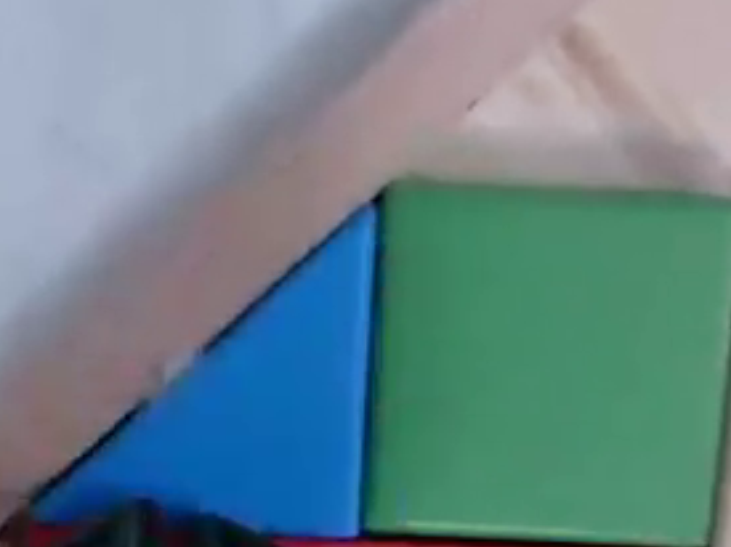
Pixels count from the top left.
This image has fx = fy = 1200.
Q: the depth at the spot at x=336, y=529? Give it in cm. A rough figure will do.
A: 12 centimeters
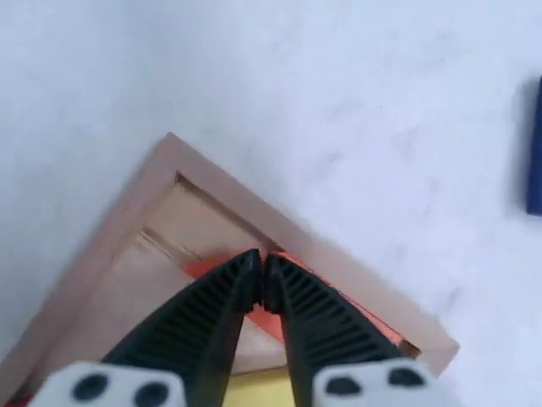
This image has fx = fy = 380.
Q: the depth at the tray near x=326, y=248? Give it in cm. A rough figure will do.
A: 13 centimeters
